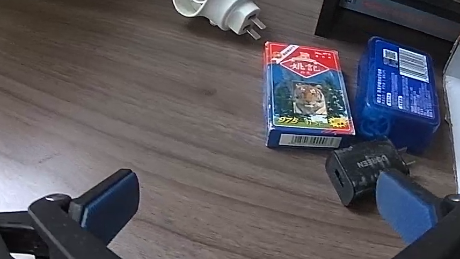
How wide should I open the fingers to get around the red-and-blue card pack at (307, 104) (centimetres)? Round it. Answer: Maybe 6 cm.
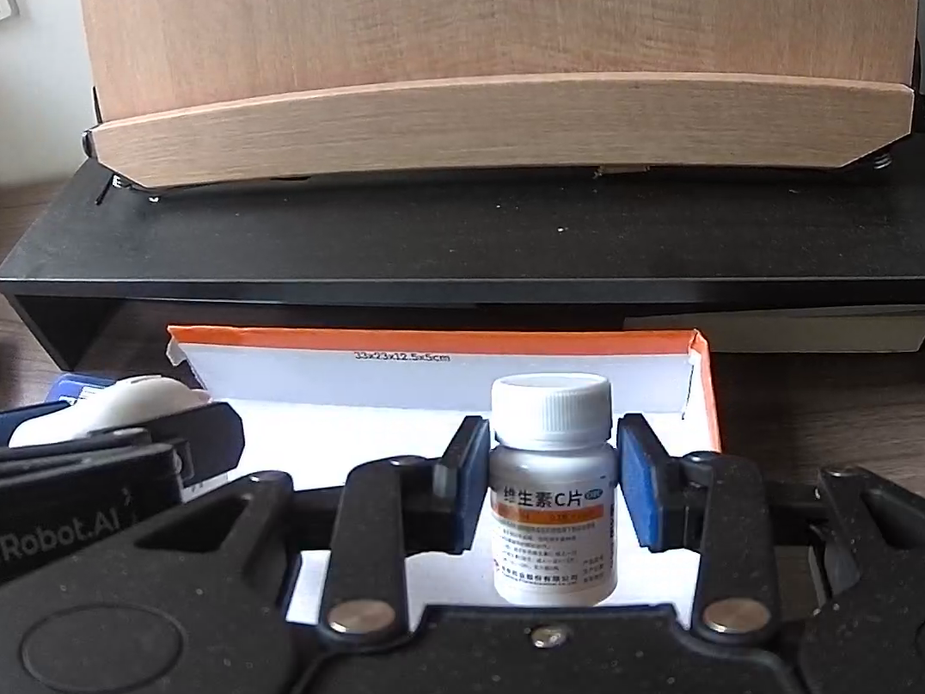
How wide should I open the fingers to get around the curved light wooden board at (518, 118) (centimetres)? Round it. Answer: Maybe 4 cm.
